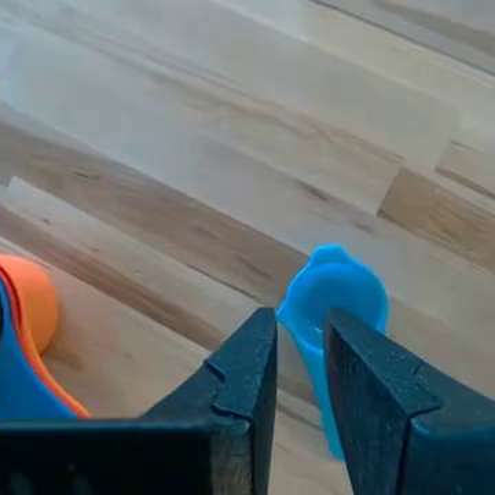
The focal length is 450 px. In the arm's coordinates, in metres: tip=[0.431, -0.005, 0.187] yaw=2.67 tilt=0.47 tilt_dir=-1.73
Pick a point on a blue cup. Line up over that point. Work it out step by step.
Blue cup: pixel (337, 282)
Going straight down, the gripper lands at: (321, 300)
Offset right in the picture: about 0.011 m
Offset up in the picture: about 0.012 m
Picture right, in the arm's axes = (cos(yaw), sin(yaw)) = (cos(2.67), sin(2.67)) = (-0.891, 0.454)
Picture up, in the arm's axes = (-sin(yaw), cos(yaw)) = (-0.454, -0.891)
Move = offset right * picture right + offset up * picture up = 0.011 * (-0.891, 0.454) + 0.012 * (-0.454, -0.891) = (-0.015, -0.006) m
Target = tip + move = (0.431, -0.005) + (-0.015, -0.006) = (0.416, -0.011) m
Distance to move = sqrt((-0.015)^2 + (-0.006)^2) = 0.016 m
Lined up before moving (within 0.02 m)? 0.016 < 0.02, so yes
